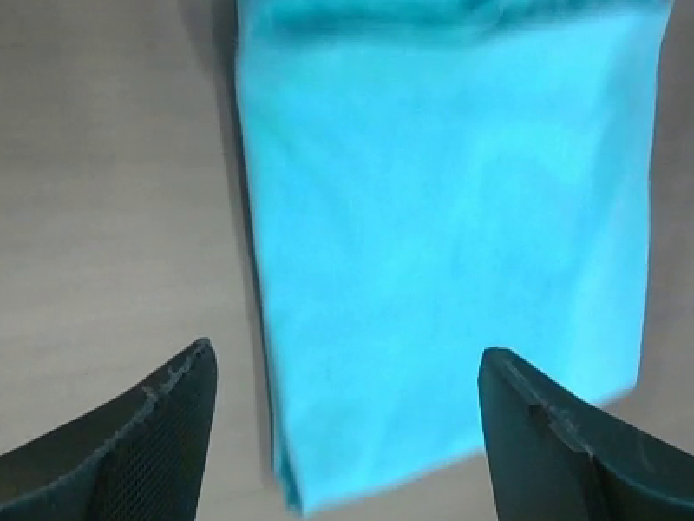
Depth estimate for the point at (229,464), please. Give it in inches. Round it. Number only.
12
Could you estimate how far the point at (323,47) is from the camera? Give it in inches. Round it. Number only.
10
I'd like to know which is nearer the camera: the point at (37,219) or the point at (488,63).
point at (37,219)
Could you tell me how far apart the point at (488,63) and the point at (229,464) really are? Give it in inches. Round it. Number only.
8
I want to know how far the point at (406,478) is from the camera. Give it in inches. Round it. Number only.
13
